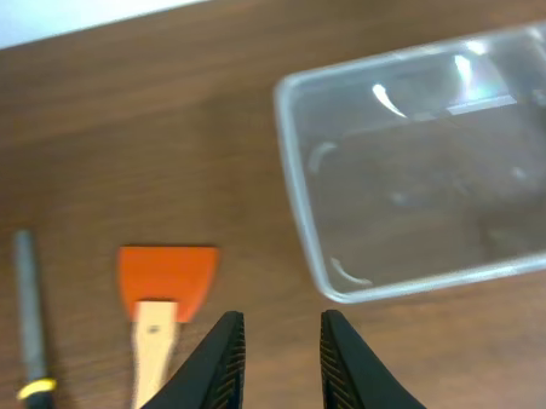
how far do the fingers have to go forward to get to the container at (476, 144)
Around 307 mm to go.

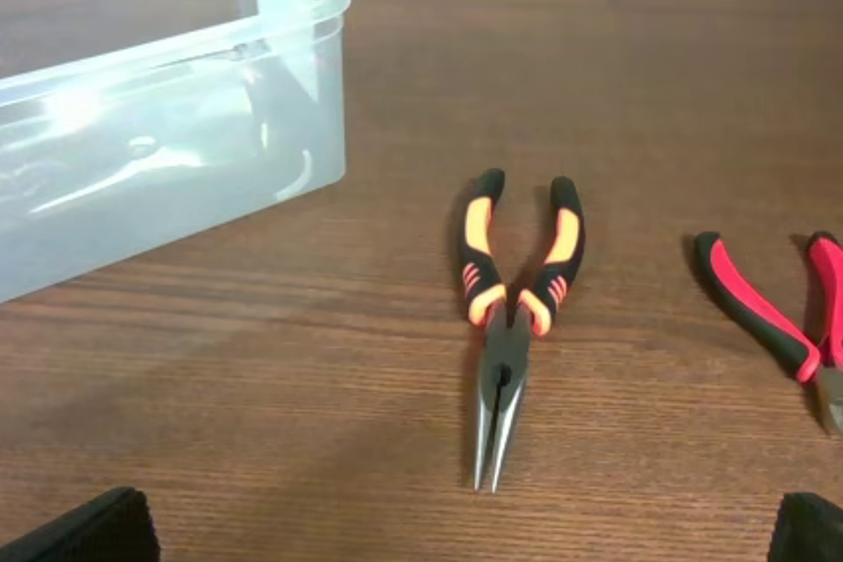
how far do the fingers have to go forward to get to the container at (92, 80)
Around 161 mm to go.

